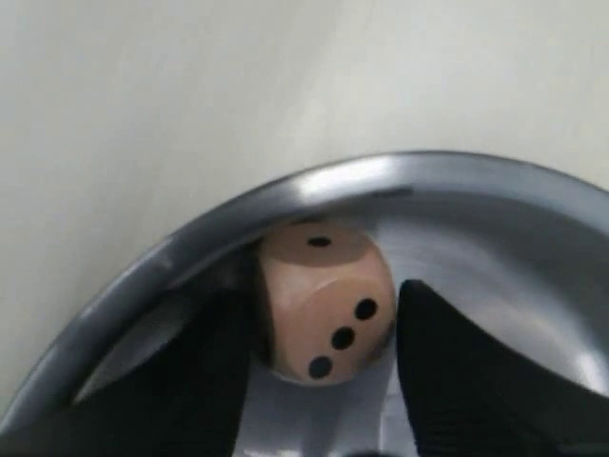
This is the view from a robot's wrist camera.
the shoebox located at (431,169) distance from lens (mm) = no shoebox in this image
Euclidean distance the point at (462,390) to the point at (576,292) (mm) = 78
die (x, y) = (324,300)
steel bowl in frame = yes
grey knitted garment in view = no
